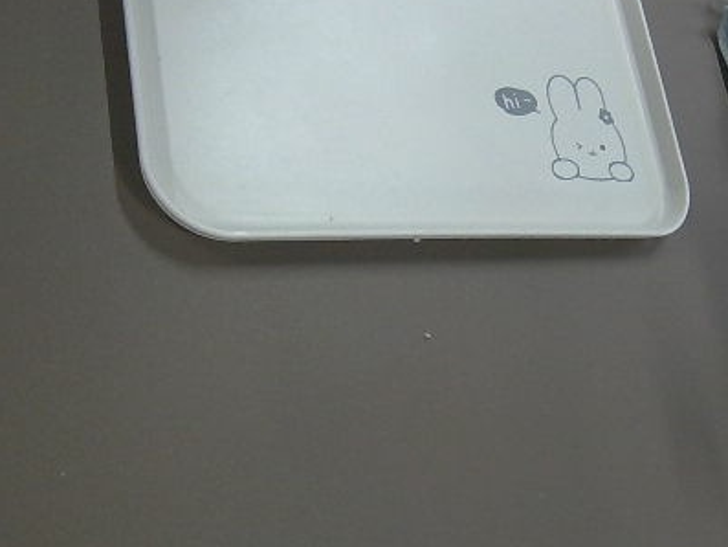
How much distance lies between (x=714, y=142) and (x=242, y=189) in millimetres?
315

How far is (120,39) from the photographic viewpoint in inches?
13.96

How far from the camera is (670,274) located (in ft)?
1.533

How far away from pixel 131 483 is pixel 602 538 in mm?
219

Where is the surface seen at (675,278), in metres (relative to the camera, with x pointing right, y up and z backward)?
(0.174, -0.003, -0.469)

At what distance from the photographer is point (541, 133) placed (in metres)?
0.450

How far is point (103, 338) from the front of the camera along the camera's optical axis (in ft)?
1.043

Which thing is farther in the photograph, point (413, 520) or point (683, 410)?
point (683, 410)

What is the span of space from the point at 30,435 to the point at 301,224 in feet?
0.443

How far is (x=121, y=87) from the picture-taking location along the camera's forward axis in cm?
34.9

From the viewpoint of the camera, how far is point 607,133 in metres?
0.474

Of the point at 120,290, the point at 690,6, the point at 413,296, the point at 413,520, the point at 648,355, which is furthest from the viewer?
the point at 690,6

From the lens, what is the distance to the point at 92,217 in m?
0.329

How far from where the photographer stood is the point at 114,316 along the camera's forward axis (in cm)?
32.2

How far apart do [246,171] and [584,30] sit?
0.239 m

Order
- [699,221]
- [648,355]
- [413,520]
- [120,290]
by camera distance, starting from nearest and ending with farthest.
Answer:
[120,290]
[413,520]
[648,355]
[699,221]

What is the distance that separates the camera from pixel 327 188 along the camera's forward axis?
0.379m

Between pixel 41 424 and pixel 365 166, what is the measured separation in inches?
6.94

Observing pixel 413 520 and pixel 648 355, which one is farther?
pixel 648 355

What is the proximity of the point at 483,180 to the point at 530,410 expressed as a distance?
114mm

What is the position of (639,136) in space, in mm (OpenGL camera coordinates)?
(159, 79, -486)

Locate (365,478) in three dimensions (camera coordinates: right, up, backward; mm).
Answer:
(1, -84, -349)

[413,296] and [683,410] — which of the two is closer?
[413,296]
